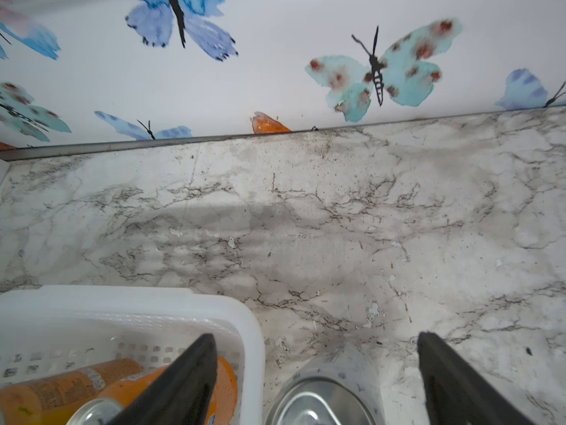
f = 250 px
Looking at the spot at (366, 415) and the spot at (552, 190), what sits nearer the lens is the spot at (366, 415).
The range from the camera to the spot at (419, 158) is 27.6 cm.
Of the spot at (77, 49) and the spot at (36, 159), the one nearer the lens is the spot at (77, 49).
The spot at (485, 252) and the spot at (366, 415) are 21.2 cm apart.
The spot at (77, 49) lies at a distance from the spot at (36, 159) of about 26.7 cm.
